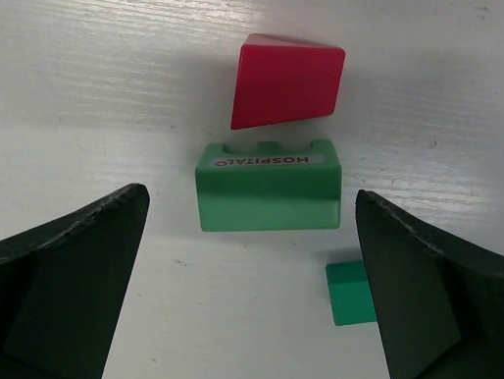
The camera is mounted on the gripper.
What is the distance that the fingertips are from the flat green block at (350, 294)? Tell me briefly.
Approximately 0.08 meters.
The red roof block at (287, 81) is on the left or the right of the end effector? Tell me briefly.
Right, I think.
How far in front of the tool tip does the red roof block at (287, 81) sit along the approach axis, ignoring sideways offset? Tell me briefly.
Approximately 0.03 meters.
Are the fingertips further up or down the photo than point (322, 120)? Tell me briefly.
The fingertips are further down in the photo.
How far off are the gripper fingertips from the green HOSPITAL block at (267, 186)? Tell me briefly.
My estimate: 0.01 meters.
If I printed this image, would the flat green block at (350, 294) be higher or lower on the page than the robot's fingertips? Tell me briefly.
The flat green block at (350, 294) is lower in the image.
